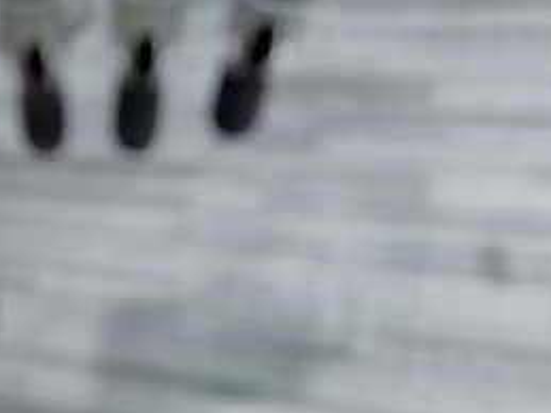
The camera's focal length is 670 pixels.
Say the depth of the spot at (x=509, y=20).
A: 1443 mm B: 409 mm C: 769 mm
C
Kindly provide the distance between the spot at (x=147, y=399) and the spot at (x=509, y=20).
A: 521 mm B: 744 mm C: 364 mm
A
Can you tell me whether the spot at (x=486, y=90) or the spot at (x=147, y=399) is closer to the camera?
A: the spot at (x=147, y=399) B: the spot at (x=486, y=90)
A
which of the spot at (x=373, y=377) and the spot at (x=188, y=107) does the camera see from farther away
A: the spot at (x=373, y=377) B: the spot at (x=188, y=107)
B
